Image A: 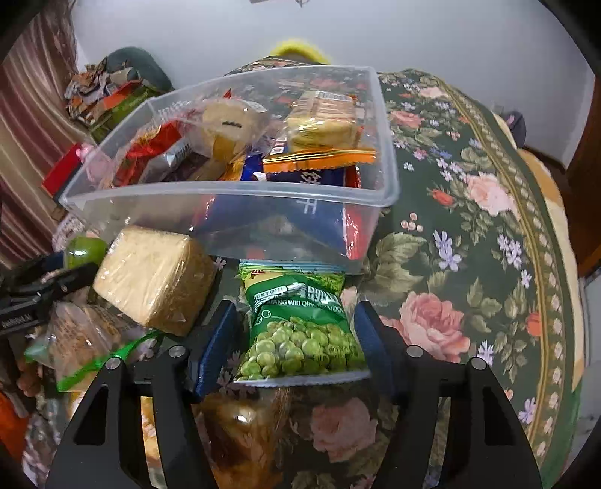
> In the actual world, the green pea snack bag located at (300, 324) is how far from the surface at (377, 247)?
72 mm
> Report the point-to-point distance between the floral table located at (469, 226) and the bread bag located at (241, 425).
186 mm
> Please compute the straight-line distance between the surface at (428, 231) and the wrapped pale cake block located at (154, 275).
171 mm
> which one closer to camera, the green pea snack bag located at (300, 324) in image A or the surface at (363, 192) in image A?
the surface at (363, 192) in image A
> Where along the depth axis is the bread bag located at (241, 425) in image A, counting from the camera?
72 mm
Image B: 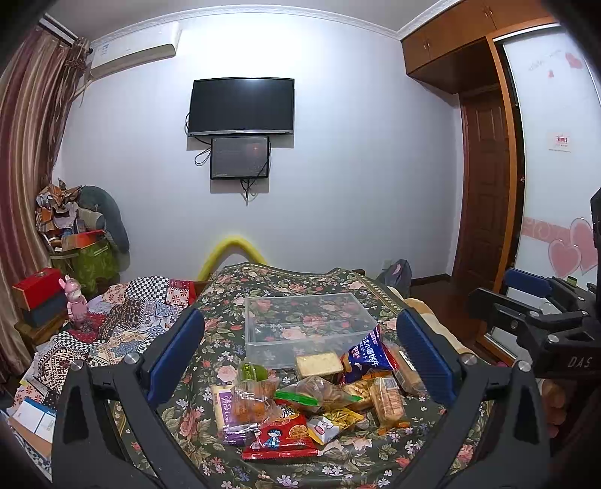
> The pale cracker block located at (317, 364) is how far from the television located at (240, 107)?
1544 mm
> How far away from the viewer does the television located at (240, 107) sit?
1322 mm
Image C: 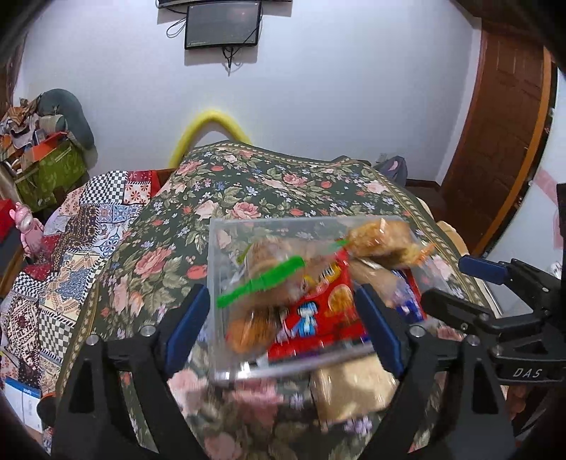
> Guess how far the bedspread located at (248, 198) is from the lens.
380 mm
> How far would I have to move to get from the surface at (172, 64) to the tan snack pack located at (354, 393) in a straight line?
1449 mm
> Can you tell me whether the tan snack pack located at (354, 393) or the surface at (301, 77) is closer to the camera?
the tan snack pack located at (354, 393)
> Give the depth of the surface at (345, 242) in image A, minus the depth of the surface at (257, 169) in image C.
-406 mm
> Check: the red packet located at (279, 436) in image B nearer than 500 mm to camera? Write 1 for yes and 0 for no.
1
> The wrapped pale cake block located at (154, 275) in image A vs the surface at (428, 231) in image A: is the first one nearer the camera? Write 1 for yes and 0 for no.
1
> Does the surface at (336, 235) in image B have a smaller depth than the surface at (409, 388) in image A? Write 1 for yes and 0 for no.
0
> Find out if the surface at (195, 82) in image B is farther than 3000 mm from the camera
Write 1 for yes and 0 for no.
0
